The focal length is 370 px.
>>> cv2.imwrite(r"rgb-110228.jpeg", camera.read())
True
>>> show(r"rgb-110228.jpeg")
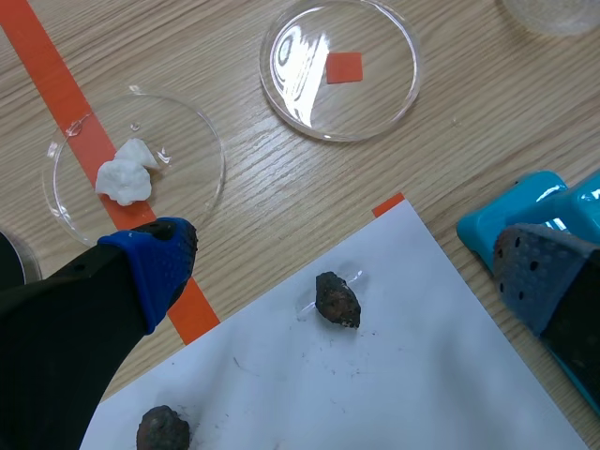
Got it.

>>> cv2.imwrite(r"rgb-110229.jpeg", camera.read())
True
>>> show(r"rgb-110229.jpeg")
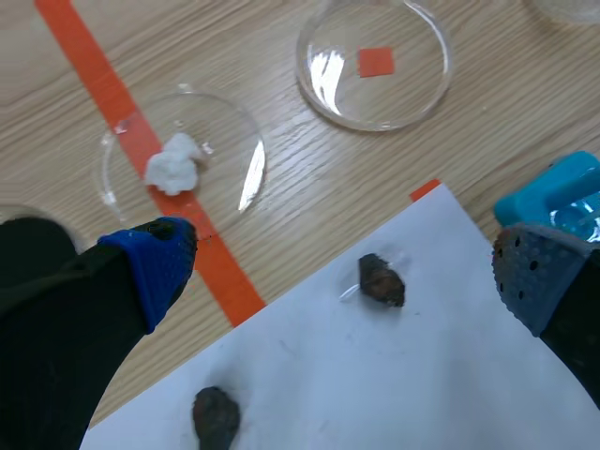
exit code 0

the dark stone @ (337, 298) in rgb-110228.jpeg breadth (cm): 1.9
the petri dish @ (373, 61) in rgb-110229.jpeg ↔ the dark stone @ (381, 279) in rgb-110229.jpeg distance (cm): 13.6
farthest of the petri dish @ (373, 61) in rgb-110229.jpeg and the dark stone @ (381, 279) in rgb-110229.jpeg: petri dish
